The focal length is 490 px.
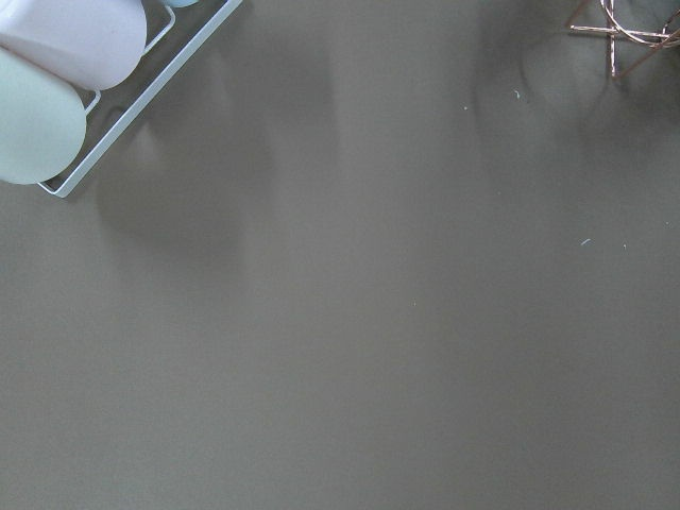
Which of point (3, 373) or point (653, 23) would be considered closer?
point (3, 373)

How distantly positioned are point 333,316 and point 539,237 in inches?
7.14

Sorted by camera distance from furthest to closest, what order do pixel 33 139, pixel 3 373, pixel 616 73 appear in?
pixel 616 73
pixel 3 373
pixel 33 139

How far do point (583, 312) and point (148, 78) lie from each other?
40.4 centimetres

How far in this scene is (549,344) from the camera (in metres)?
0.400

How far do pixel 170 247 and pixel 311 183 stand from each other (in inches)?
4.90

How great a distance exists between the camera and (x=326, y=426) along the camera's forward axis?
388mm

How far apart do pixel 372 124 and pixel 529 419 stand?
0.886ft

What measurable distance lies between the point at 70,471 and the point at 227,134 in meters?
0.291

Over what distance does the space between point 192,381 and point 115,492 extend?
0.101m

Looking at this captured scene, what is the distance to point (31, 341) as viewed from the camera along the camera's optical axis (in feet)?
1.265

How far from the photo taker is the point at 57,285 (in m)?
0.390

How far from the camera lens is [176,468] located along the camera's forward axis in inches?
15.02

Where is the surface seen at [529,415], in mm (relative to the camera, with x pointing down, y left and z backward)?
(126, -151, -394)

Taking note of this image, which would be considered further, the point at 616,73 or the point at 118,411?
the point at 616,73

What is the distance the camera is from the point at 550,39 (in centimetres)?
42.3

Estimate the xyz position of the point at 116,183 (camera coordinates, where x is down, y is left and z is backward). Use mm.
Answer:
(-60, 181, -399)

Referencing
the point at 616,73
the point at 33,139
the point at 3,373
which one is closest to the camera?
the point at 33,139

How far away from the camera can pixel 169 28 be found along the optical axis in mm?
401

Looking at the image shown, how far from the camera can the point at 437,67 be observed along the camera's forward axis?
41.7 centimetres

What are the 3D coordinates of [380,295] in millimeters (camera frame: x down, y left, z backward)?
(31, -33, -399)

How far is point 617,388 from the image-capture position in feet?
1.308

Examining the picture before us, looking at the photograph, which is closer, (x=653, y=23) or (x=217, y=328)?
(x=217, y=328)
